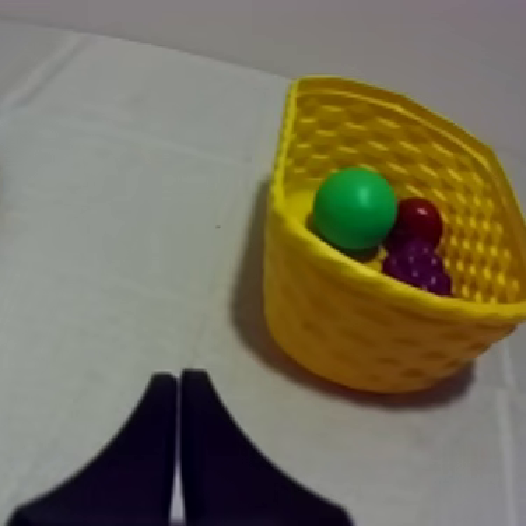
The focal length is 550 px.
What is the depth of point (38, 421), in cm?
27.5
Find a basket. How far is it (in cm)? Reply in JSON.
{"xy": [382, 336], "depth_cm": 27.1}
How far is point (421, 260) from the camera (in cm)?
35.2
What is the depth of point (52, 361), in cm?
30.2
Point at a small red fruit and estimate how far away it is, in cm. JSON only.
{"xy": [417, 225], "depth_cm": 39.6}
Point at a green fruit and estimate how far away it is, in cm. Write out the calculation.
Pixel: (356, 199)
Opposite edges: (354, 168), (354, 249)
Span in the image = 249 - 168 = 81 px
Actual span ≈ 6.0 cm
Depth = focal length * actual span / span in the image = 550 * 6.0 / 81 = 40.7 cm
